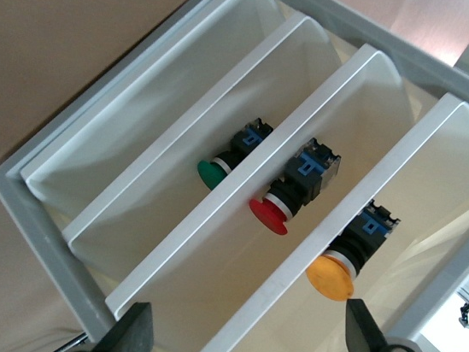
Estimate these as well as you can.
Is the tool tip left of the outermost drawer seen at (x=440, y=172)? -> Yes.
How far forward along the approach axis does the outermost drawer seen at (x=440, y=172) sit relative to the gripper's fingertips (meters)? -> 0.119 m.
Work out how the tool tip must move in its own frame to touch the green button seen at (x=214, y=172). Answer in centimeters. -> 4.1 cm to the left, 6.0 cm up and 13.8 cm forward.
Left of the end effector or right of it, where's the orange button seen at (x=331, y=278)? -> Right.
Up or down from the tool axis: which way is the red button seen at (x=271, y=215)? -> Up.
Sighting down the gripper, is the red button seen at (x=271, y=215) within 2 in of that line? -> Yes.
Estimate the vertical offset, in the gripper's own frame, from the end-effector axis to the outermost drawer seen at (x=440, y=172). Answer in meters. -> 0.061 m up.
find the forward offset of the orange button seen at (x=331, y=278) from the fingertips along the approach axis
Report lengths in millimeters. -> 78 mm.
